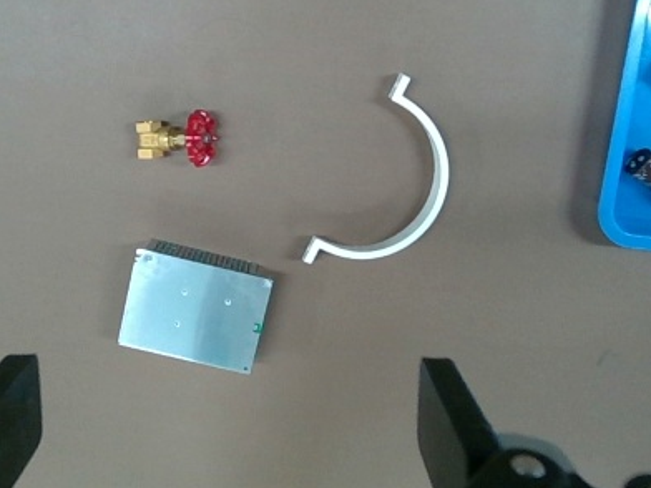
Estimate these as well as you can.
* **the red-wheeled brass valve left/right of gripper:** Left.
* **approach-axis distance from the fingertips to the red-wheeled brass valve:** 43 cm.
* **gripper-frame up/down to the red-wheeled brass valve:** 3 cm up.
